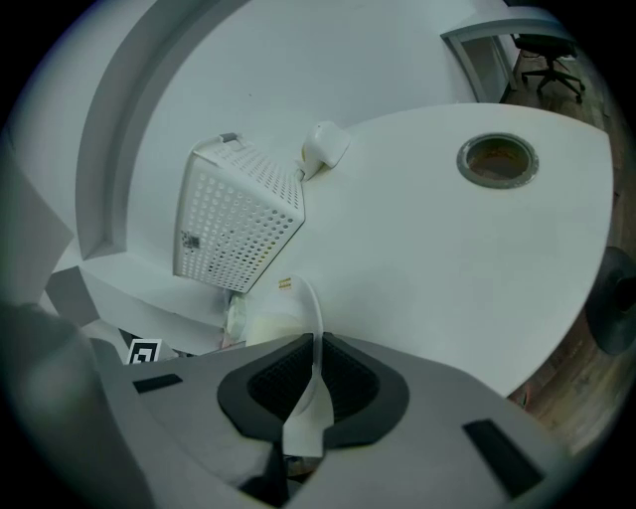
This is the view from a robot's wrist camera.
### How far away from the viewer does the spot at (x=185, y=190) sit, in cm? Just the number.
17.4

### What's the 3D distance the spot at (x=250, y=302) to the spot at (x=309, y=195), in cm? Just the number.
29.8

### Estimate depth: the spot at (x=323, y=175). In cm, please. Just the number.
30.4

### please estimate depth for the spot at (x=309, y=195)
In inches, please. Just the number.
12.4

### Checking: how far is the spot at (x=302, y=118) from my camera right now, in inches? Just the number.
14.5

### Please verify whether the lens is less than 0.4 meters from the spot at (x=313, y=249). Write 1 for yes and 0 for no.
1

